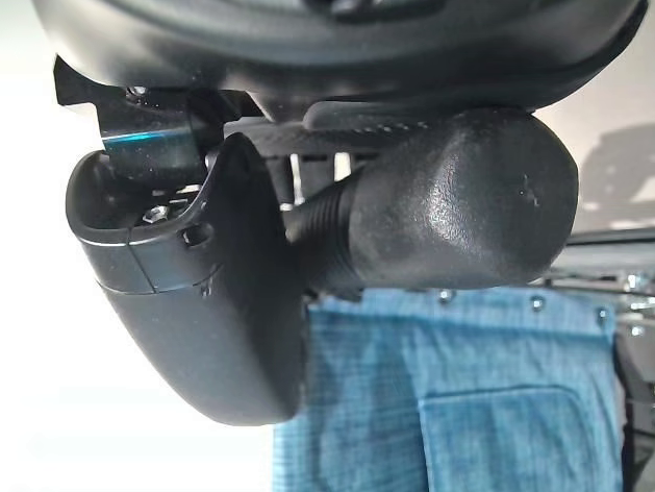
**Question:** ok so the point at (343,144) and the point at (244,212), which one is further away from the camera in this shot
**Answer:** point at (343,144)

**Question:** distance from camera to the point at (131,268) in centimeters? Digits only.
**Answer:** 5.3

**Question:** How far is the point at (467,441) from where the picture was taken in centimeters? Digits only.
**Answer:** 18.6

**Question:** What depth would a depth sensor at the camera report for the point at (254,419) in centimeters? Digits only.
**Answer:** 8.0

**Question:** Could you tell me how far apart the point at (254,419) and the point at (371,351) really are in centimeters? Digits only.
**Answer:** 10.8

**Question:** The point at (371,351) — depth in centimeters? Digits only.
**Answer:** 17.7

